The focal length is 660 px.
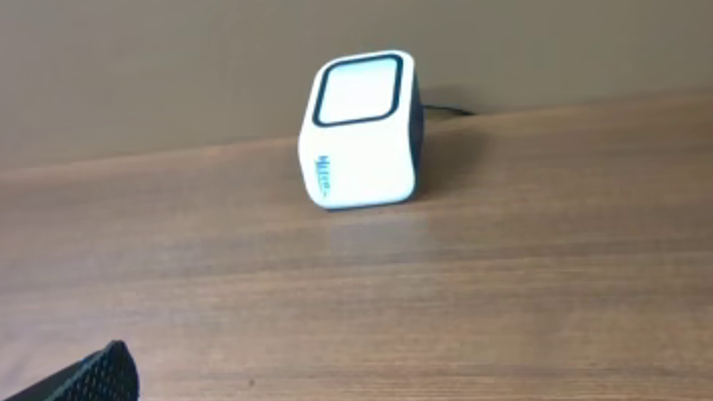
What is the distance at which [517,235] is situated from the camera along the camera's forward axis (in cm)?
43.7

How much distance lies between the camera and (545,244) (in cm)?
42.2

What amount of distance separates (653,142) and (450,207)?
0.171 m

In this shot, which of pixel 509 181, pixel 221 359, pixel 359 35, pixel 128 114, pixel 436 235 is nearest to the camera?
pixel 221 359

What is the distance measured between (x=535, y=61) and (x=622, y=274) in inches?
10.46

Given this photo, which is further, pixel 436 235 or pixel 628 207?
pixel 436 235

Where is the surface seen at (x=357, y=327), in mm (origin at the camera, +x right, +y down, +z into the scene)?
(3, 75, 404)

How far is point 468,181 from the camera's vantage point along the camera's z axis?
519 millimetres

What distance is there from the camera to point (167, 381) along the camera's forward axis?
413mm

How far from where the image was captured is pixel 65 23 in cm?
69.3

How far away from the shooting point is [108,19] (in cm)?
67.6

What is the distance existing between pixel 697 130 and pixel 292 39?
376 mm

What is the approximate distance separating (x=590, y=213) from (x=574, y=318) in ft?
0.342

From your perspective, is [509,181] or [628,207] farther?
[509,181]

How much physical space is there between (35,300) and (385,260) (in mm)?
271

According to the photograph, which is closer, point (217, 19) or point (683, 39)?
point (683, 39)

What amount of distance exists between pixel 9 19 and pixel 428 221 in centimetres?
50.4

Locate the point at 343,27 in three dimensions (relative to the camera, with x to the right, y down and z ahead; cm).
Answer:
(-1.1, -16.3, 61.3)

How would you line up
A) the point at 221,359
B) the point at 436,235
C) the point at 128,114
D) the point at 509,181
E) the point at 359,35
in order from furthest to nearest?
the point at 128,114 → the point at 359,35 → the point at 509,181 → the point at 436,235 → the point at 221,359

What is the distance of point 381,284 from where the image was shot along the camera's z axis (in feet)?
1.428

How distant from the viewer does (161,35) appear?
670 mm

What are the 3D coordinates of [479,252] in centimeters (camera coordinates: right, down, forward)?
(8.2, 3.4, 43.4)

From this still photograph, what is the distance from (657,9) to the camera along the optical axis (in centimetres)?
52.3
